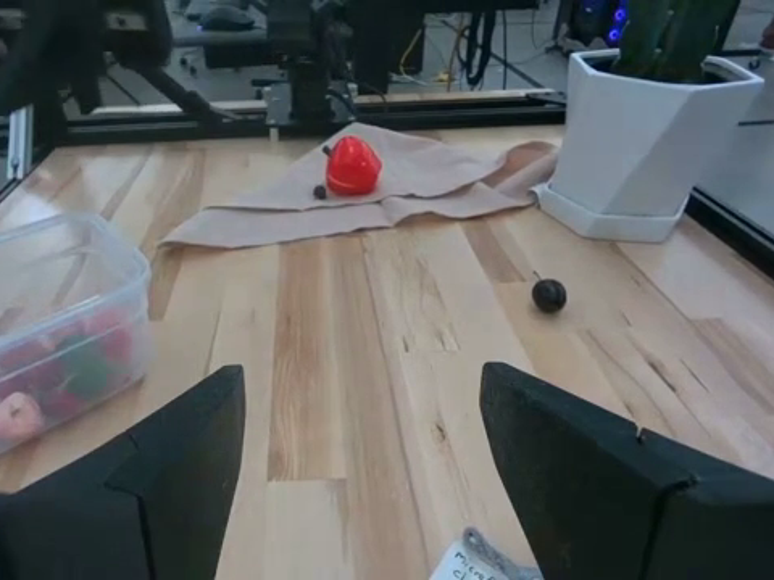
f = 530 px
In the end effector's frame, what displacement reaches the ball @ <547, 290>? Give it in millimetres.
Move 166 millimetres to the right, 80 millimetres down and 275 millimetres forward.
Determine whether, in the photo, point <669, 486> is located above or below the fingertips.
In the photo, point <669, 486> is below the fingertips.
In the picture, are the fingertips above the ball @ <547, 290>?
No.
